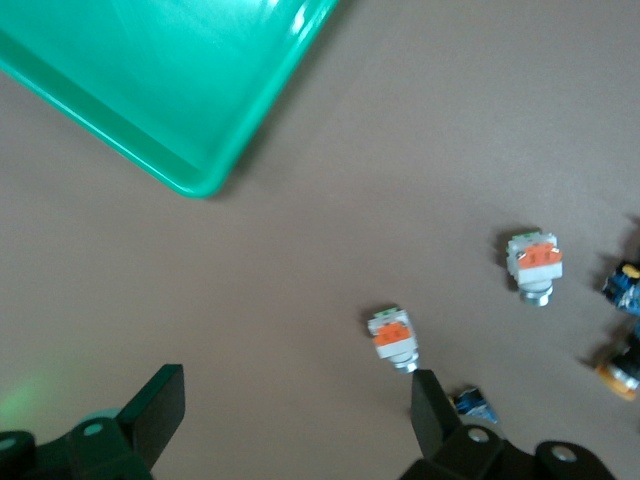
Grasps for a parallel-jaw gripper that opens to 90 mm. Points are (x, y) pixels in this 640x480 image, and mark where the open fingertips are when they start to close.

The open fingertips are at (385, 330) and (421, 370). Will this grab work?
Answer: No

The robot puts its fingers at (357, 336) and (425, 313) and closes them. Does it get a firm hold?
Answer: Yes

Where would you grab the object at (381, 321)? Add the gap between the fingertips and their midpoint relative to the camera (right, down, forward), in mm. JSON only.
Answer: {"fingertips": [[369, 346], [424, 330]], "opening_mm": 59, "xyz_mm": [75, 97, 398]}

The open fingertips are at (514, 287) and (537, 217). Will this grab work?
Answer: No

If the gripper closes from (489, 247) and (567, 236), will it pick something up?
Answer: Yes

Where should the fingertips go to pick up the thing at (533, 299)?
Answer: [[490, 270], [569, 254]]

